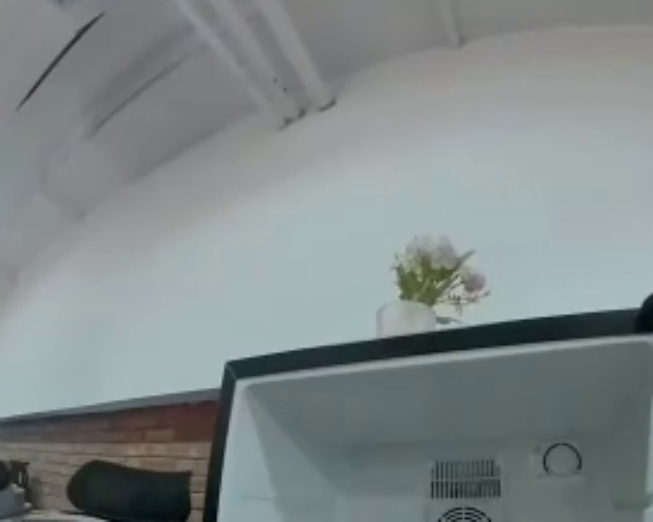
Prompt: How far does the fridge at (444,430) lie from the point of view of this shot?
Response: 36.0 cm.

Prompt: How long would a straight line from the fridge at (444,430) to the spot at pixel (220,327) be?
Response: 105.2 cm.

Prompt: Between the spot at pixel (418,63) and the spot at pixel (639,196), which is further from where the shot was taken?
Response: The spot at pixel (418,63).

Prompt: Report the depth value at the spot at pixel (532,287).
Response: 80.7 cm.

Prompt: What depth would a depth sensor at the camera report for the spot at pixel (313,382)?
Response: 31.5 cm.

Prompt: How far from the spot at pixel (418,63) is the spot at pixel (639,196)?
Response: 133.6 cm.

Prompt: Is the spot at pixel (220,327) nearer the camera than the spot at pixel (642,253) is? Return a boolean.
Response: False

